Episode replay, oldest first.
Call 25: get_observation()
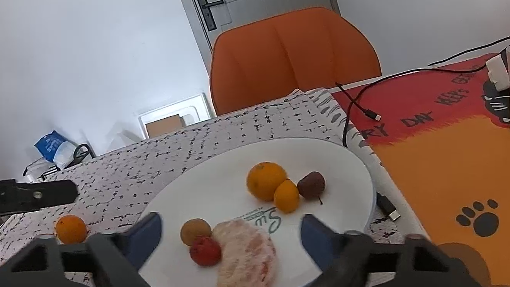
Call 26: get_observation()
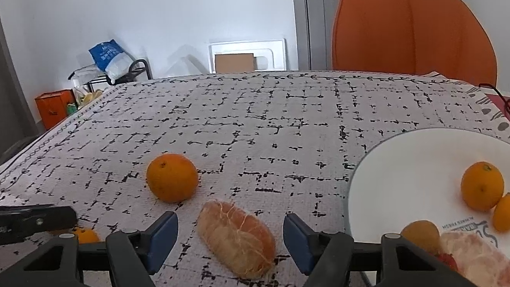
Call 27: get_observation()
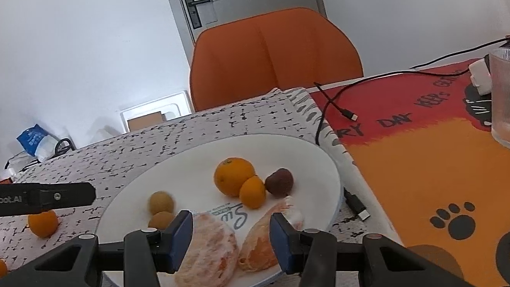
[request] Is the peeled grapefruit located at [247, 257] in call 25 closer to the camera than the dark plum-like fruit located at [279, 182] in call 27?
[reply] Yes
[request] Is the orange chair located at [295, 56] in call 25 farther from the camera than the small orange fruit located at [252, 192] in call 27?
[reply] Yes
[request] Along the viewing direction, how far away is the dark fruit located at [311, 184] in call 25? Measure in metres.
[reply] About 0.241m
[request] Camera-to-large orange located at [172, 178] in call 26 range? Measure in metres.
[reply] About 0.220m
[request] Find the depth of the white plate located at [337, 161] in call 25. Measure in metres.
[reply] About 0.244m
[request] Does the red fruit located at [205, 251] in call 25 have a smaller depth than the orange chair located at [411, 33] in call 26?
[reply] Yes
